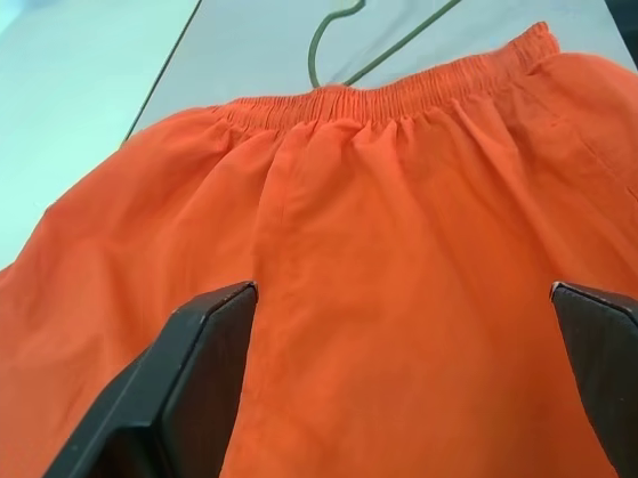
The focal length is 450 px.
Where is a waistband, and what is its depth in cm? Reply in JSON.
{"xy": [477, 74], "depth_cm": 25.3}
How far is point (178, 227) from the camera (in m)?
0.221
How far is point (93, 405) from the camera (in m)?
0.062
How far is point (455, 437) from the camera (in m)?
0.154
